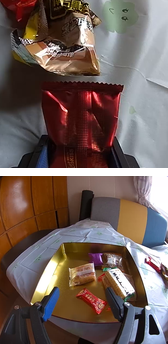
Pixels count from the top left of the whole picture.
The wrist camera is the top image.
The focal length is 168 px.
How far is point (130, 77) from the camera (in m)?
0.147
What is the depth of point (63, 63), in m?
0.112
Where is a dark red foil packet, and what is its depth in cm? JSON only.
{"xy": [81, 127], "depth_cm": 10.4}
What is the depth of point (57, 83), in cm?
10.7
